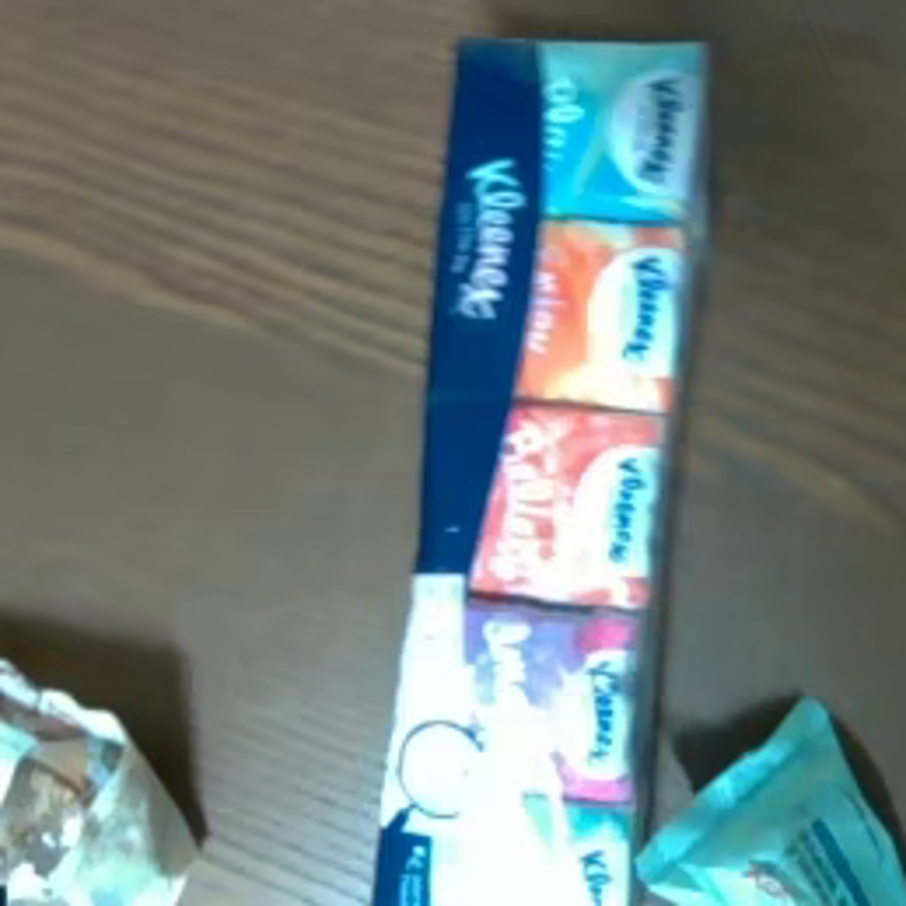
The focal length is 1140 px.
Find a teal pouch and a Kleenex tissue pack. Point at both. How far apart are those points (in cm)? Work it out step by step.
Teal pouch: pixel (778, 865), depth ≈ 31.8 cm
Kleenex tissue pack: pixel (568, 274), depth ≈ 32.1 cm
Gap in the image plane ≈ 17.6 cm
Depth gap = 32.1 - 31.8 = 0.3 cm
Total distance = √(gap in the image plane² + depth gap²) = √(17.6² + 0.3²) = 17.6 cm
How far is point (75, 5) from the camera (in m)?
0.399
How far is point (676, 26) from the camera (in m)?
0.381
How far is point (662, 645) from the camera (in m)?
0.373
